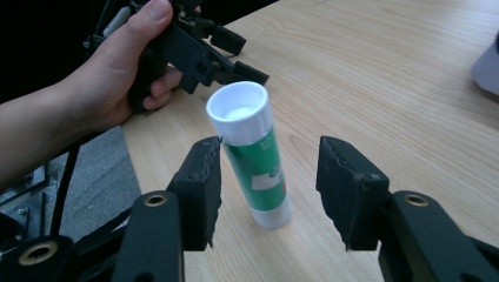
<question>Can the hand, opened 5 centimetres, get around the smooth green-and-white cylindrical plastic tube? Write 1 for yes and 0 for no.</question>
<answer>1</answer>
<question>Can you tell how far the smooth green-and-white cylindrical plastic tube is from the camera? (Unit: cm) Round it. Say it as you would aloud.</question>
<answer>eleven centimetres</answer>
